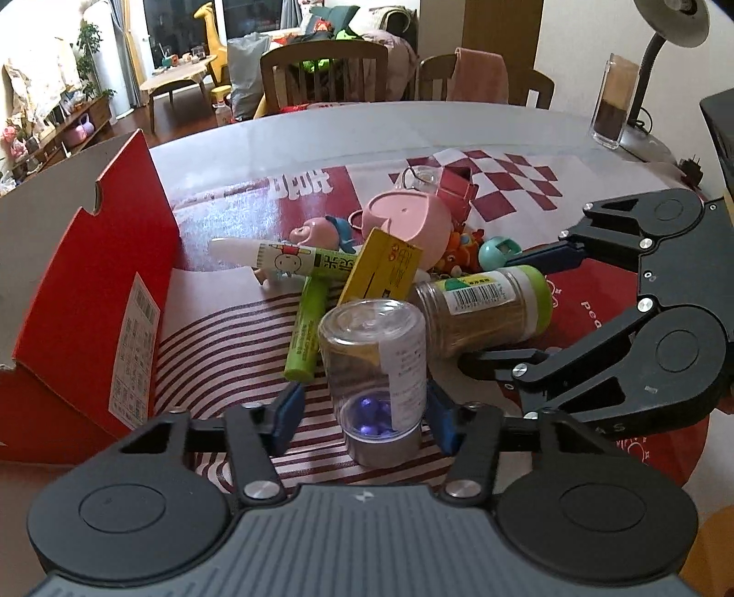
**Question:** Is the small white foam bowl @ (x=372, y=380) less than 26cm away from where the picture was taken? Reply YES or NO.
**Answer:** not visible

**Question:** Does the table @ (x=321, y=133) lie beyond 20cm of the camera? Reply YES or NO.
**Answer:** YES

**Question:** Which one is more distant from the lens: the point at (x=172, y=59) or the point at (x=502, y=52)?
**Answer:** point at (x=172, y=59)

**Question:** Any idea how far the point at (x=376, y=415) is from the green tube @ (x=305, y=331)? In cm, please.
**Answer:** 7.9

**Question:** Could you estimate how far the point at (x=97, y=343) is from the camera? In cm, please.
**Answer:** 12.6

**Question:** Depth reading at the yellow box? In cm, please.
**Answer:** 16.8

